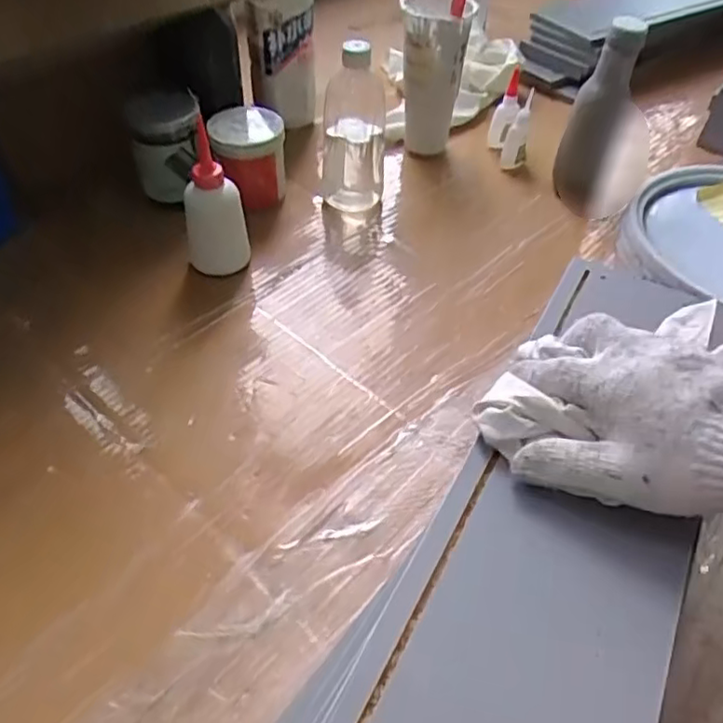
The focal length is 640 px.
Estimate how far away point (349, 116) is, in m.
0.697
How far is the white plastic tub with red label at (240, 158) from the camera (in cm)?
74.6
